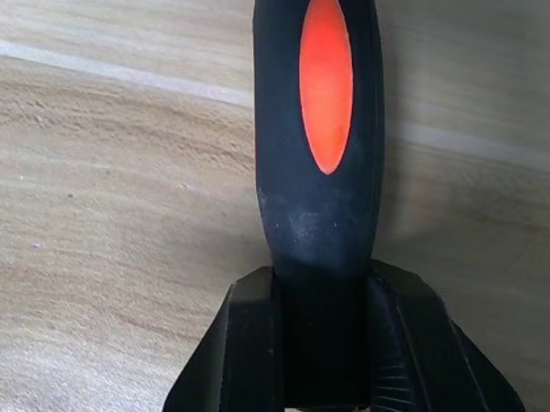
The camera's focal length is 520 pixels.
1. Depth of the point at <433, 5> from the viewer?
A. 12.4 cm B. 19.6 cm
A
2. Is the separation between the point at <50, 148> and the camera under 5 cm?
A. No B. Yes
A
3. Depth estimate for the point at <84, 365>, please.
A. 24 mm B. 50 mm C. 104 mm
C
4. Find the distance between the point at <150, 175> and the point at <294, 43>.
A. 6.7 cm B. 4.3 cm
B
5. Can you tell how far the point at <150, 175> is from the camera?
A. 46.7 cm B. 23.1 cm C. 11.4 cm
C
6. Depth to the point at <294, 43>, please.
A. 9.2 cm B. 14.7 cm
A
